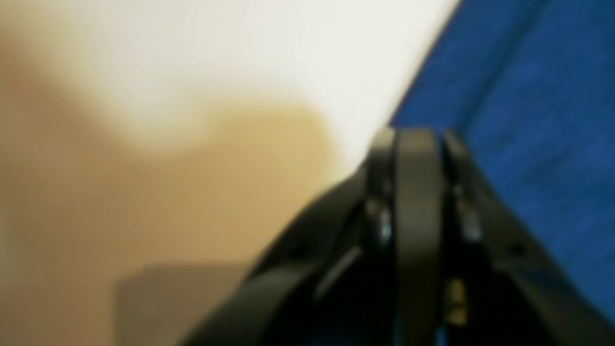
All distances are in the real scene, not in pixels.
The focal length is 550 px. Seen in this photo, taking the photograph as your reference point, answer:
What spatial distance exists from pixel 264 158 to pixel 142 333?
0.205 feet

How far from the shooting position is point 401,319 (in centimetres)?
10.0

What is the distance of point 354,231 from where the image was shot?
91mm

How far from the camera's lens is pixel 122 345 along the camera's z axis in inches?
6.80

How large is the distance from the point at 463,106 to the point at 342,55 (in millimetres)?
38

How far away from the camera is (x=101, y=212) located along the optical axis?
0.178m

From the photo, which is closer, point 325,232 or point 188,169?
point 325,232

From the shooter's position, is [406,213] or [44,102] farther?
[44,102]

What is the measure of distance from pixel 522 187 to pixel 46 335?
0.148m

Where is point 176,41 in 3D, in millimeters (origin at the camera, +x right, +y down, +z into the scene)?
(-37, -39, 177)

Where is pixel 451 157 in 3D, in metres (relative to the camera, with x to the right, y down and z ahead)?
(0.029, -0.003, 0.106)

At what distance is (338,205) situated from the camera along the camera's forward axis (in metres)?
0.097

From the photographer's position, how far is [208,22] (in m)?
0.175

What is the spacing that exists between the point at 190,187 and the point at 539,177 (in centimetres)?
10.1

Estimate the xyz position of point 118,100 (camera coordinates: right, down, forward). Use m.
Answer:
(-0.055, -0.021, 0.180)

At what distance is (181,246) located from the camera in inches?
6.69

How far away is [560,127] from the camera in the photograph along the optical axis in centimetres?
14.5

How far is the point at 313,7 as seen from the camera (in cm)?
16.5

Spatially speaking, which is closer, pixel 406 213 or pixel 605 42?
pixel 406 213

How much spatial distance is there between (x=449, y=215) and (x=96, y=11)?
0.138m

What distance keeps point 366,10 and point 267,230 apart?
0.228 feet
